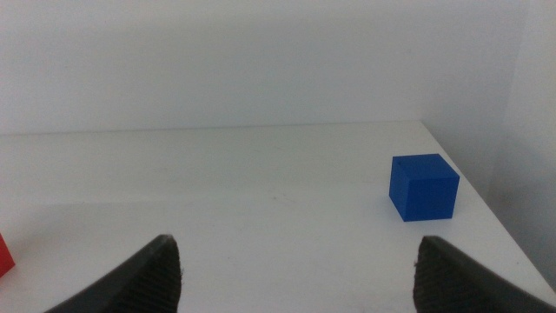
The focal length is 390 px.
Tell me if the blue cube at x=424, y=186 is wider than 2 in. Yes
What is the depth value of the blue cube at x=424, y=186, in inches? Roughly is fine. 15
